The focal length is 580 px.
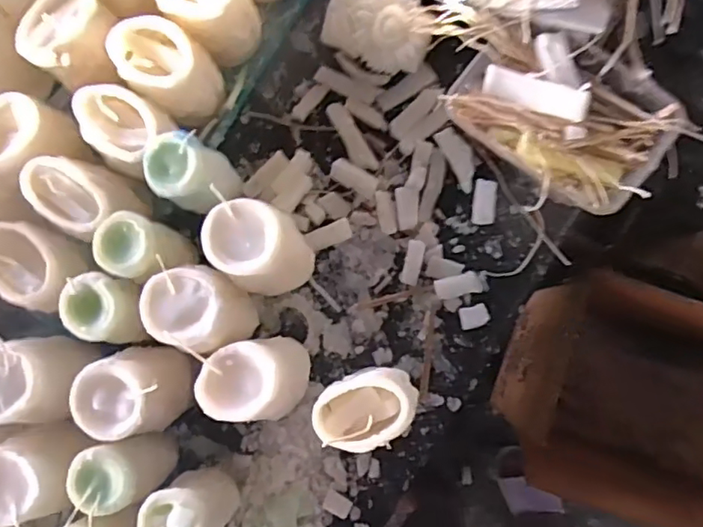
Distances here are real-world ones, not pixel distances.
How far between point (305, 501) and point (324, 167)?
1.010 feet

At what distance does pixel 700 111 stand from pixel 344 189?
1.035 feet

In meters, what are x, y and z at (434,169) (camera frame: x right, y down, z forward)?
(0.078, -0.088, 0.541)

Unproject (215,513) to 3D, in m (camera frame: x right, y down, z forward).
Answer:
(-0.105, 0.192, 0.448)

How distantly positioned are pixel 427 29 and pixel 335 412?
33.4 centimetres

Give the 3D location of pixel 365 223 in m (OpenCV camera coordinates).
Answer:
(0.014, -0.038, 0.545)

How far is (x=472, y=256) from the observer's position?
0.535m

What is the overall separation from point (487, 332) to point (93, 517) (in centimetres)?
34.9

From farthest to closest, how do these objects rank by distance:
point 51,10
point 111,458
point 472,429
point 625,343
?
point 472,429
point 625,343
point 51,10
point 111,458

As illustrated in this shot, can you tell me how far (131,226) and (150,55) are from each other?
150 millimetres

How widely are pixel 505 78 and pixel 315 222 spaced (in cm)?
21.0

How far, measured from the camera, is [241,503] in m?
0.515

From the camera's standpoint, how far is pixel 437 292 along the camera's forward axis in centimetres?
52.9

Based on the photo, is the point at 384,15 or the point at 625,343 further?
the point at 625,343

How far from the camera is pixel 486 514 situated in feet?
3.693

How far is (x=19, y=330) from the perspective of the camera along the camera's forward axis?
593 mm

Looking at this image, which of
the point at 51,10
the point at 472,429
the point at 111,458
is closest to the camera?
the point at 111,458

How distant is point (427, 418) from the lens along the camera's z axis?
520 mm

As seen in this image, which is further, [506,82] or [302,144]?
[302,144]

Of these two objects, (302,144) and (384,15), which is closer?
(384,15)

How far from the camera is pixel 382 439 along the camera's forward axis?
0.434 metres

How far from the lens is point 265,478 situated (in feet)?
1.688

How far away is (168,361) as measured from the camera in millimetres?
502
